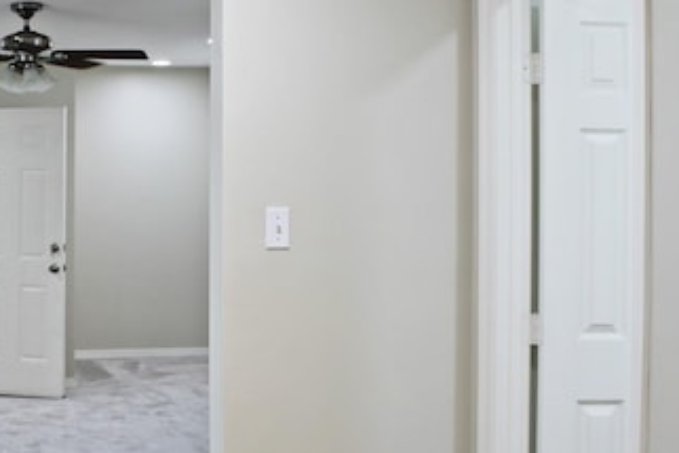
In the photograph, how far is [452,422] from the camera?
341 centimetres

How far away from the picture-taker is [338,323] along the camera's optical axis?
3.32 meters

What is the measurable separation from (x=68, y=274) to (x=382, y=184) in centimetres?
554

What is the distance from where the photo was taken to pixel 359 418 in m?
3.34

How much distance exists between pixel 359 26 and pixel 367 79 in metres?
0.15

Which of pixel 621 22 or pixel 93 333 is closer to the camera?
pixel 621 22

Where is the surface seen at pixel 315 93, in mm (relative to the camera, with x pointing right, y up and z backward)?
(-69, 372, -3296)

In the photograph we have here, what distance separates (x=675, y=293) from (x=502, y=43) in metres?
1.05

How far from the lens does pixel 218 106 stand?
3.28 meters

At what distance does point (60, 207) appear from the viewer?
8.11 meters

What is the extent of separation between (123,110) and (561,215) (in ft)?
22.6

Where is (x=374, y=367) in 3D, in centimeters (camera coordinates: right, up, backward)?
(10, -41, -335)

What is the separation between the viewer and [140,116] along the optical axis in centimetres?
976

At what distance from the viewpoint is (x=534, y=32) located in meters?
3.43

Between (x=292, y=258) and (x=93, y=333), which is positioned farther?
(x=93, y=333)

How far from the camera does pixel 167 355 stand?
9855 millimetres

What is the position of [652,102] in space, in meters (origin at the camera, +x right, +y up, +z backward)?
(0.68, 0.27, -2.61)

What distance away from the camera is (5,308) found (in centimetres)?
808

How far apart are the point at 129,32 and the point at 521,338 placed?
16.2 ft

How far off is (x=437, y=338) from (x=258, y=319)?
53 centimetres

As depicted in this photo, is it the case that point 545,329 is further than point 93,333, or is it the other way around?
point 93,333
